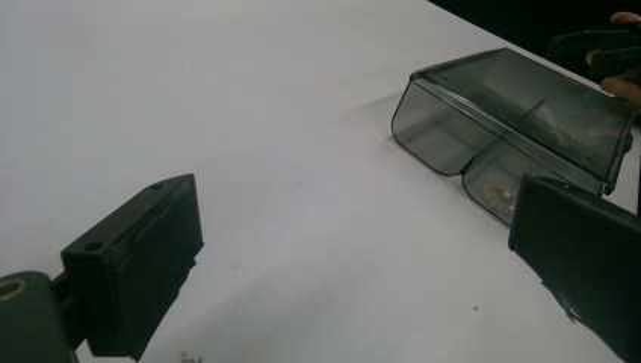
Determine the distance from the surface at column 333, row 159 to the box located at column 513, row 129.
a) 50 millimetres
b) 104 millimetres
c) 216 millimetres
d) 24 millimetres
b
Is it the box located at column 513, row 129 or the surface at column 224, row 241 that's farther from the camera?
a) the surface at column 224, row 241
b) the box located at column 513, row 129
b
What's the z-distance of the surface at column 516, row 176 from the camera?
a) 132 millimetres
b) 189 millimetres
b
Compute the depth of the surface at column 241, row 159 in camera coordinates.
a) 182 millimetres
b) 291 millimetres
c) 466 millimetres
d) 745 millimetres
a
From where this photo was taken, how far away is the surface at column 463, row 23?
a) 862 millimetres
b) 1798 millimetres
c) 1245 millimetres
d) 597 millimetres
d
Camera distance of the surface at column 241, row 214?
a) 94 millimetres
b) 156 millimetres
b
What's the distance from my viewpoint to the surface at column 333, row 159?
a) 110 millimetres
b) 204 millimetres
b
